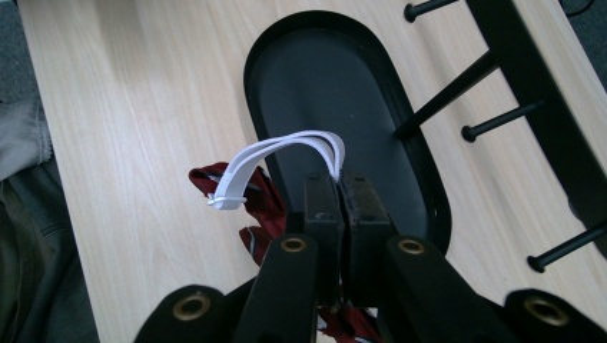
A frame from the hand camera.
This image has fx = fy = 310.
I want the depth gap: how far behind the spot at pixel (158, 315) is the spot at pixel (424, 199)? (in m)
0.27
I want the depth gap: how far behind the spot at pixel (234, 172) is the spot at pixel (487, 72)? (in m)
0.04
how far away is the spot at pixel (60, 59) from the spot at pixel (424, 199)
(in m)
0.41
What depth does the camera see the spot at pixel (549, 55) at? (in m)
0.37
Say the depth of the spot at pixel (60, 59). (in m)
0.33
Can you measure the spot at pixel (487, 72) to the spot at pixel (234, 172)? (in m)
0.16
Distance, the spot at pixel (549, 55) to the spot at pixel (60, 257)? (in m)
0.63
